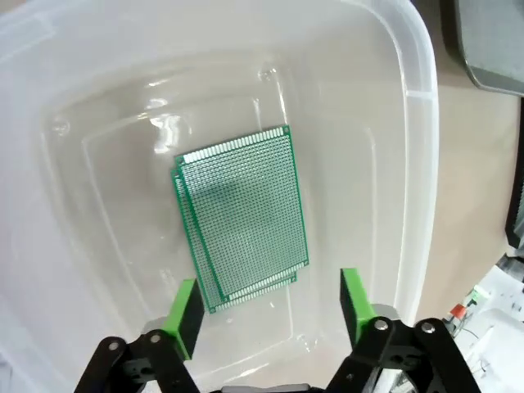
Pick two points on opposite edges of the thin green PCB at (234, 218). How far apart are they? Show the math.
Real size ≈ 8.0 cm
Edges: (196, 230), (299, 199)
Size in the image = √((299 − 196)² + (230 − 199)²) = 108 px
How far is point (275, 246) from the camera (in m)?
0.228
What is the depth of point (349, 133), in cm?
17.1
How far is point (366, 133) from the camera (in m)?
0.159
